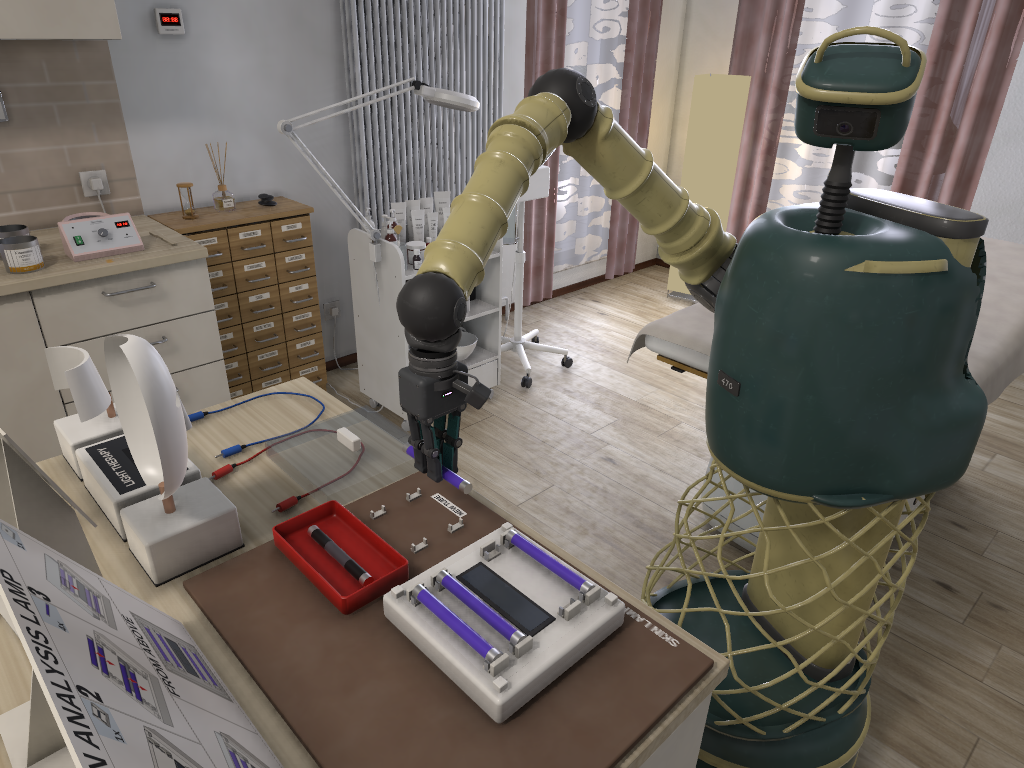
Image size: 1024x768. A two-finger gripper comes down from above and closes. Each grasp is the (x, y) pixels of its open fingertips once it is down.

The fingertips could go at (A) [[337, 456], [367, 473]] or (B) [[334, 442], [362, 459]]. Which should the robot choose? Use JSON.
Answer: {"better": "B", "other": "slips"}

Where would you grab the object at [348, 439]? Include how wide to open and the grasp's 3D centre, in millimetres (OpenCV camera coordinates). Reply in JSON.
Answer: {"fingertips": [[333, 441], [367, 460]], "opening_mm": 88, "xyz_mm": [-269, 110, 1175]}

